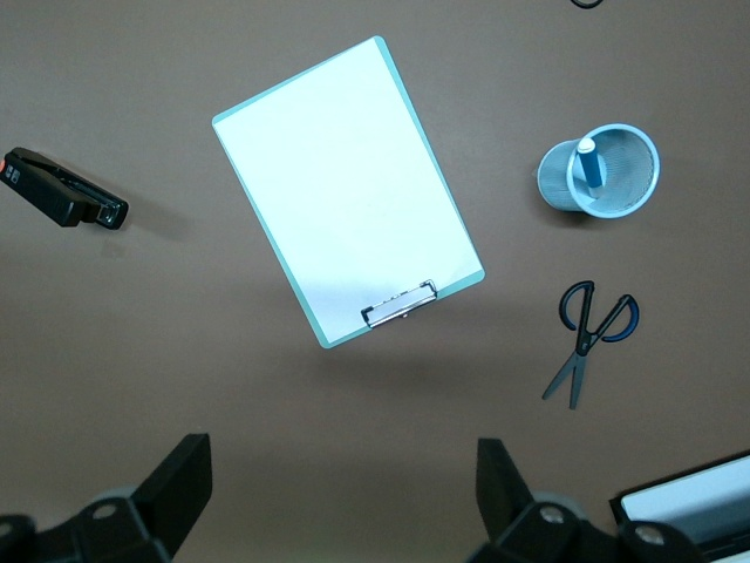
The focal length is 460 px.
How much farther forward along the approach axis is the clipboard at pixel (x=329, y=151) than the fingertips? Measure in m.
0.394 metres.
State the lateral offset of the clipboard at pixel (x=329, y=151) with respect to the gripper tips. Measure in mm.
Left: 42 millimetres.
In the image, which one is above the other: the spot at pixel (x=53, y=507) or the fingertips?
The fingertips.
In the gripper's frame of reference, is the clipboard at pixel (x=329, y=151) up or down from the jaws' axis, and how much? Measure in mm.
Up: 171 millimetres.
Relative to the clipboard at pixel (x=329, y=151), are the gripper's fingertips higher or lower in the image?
Lower.
